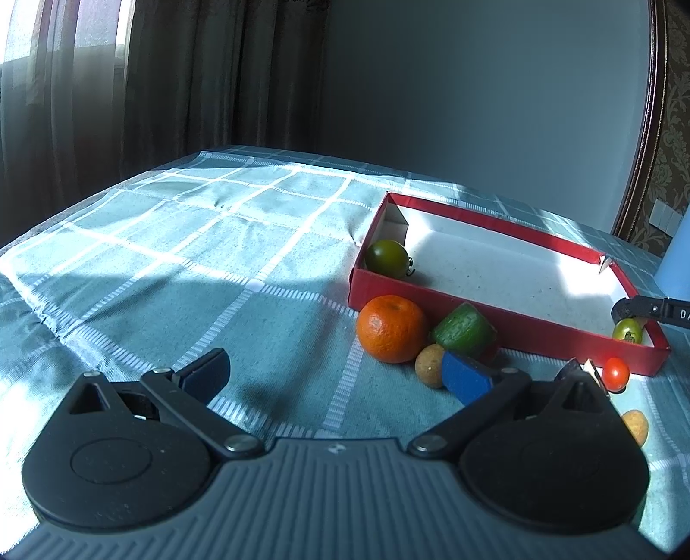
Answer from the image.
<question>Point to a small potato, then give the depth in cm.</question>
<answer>429,365, 16.7 centimetres</answer>
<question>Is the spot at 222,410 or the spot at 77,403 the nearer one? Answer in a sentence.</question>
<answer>It's the spot at 77,403.</answer>
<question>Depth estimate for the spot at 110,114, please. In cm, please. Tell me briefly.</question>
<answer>57.4 centimetres.</answer>
